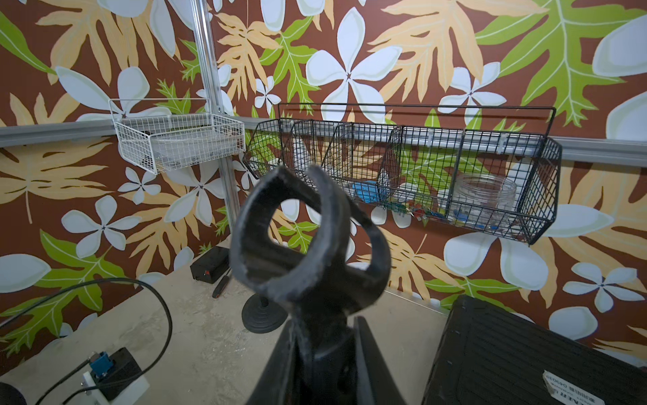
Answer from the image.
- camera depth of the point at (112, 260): 23.7 inches
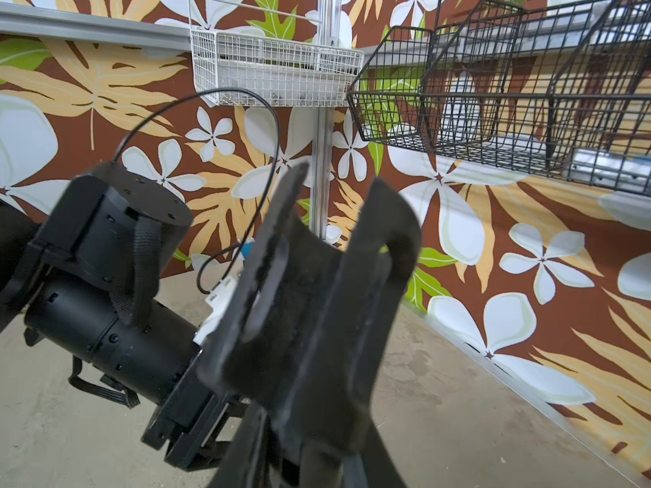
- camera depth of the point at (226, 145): 22.5 inches
